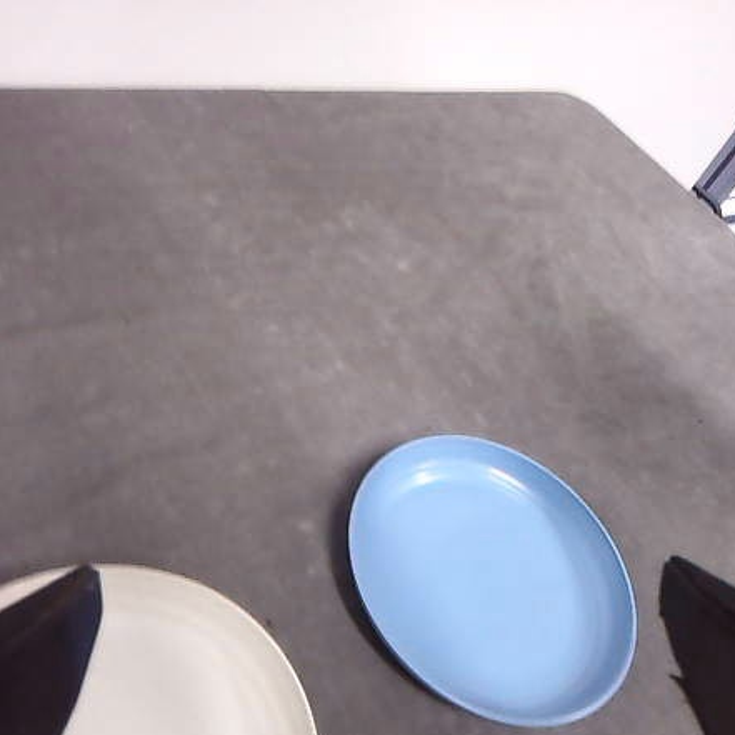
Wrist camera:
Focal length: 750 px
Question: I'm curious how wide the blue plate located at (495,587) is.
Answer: 198 millimetres

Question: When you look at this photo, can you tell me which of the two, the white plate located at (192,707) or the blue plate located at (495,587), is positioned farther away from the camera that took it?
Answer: The blue plate

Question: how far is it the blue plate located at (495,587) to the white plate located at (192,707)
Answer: 203 millimetres

